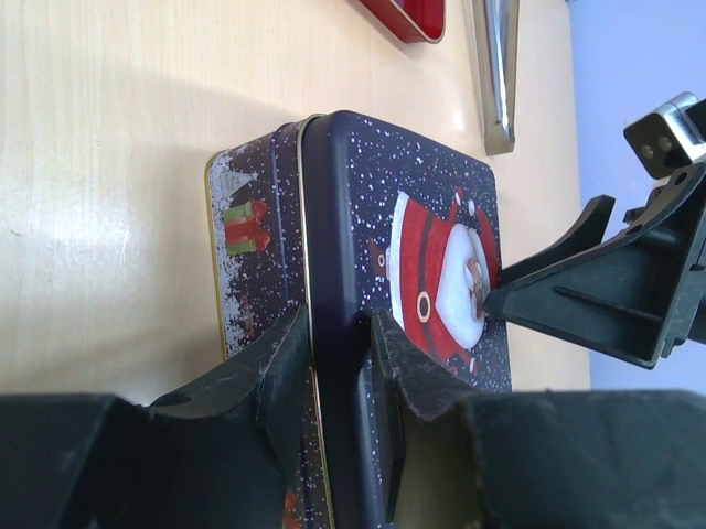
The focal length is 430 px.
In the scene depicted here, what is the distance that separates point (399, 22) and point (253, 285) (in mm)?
220

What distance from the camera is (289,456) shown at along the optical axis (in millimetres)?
106

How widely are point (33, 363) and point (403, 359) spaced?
4.47 inches

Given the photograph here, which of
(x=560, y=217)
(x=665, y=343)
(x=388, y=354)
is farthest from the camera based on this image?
(x=560, y=217)

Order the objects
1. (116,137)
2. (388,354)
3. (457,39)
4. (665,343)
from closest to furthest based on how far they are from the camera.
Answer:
1. (388,354)
2. (116,137)
3. (665,343)
4. (457,39)

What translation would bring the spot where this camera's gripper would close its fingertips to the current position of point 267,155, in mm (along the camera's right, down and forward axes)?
(-25, -57, 2)

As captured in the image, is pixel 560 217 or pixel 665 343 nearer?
pixel 665 343

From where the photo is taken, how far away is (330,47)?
0.24 meters

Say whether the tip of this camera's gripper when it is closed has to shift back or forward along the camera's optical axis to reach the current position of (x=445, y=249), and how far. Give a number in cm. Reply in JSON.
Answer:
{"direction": "forward", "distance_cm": 4.4}

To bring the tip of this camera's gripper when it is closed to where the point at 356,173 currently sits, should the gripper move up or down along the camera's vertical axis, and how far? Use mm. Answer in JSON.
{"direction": "up", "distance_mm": 48}

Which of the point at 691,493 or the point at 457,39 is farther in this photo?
the point at 457,39

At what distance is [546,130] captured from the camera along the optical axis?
22.61 inches

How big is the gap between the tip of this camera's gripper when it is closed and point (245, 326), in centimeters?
3.9

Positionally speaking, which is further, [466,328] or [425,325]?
[466,328]

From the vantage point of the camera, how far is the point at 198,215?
0.17 m

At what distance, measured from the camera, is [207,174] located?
6.97 inches

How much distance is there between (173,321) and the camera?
0.540 ft

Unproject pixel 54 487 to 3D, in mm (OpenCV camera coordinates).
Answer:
(-21, 15, 30)

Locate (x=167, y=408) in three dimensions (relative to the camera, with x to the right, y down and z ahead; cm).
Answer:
(-3.0, 2.2, 6.8)

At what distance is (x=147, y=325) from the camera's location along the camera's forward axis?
0.16 meters

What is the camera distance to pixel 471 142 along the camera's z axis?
38.7 centimetres

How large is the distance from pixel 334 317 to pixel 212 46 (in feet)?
0.44

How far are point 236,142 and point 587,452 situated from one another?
0.620 ft

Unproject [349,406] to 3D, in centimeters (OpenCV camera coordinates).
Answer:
(-0.2, 4.3, 13.8)

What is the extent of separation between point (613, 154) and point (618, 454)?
0.84 metres

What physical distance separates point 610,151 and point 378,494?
778 mm

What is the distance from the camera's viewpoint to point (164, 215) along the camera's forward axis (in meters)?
0.16
